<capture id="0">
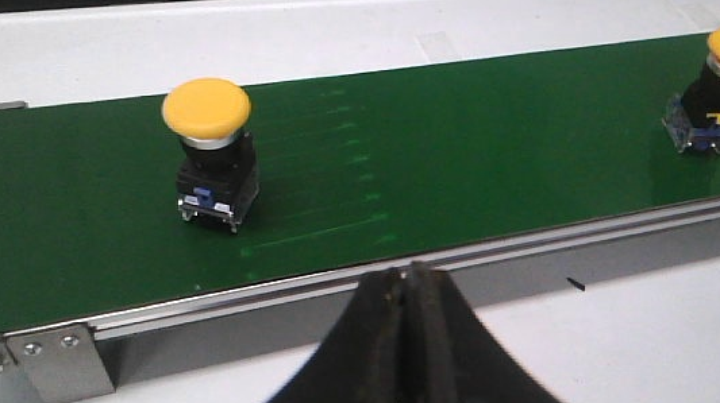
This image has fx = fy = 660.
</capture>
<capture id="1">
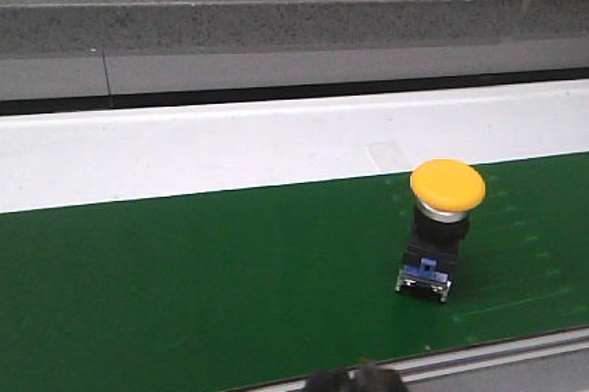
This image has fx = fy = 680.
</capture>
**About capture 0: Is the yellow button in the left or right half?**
Left.

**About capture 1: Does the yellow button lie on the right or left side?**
Right.

